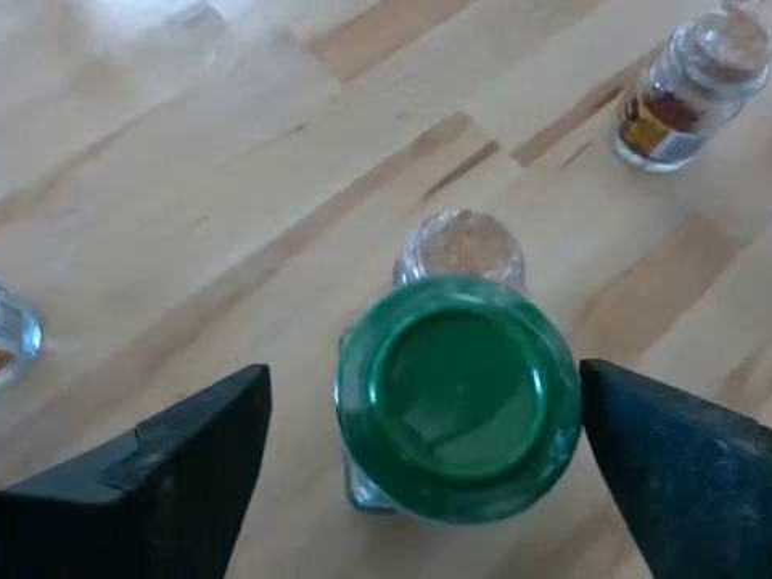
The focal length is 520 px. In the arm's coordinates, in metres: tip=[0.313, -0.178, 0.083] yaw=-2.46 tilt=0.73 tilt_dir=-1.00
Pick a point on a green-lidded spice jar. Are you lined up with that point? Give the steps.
Green-lidded spice jar: pixel (457, 398)
Going straight down, the gripper lands at: (418, 385)
Gap right in the image ≈ 0.005 m
Gap up in the image ≈ -0.005 m
Image right, in the arm's axes = (cos(yaw), sin(yaw)) = (cos(-2.46), sin(-2.46)) = (-0.777, -0.630)
Image up, in the arm's axes = (-sin(yaw), cos(yaw)) = (0.630, -0.777)
Move = gap right * image right + gap up * image up = 0.005 * (-0.777, -0.630) + (-0.005) * (0.630, -0.777) = (-0.007, 0.001) m
Target = tip + move = (0.313, -0.178) + (-0.007, 0.001) = (0.306, -0.177) m
Length of the move = sqrt((-0.007)^2 + 0.001^2) = 0.007 m
Lined up (within 0.02 m)? 0.007 < 0.02, so yes
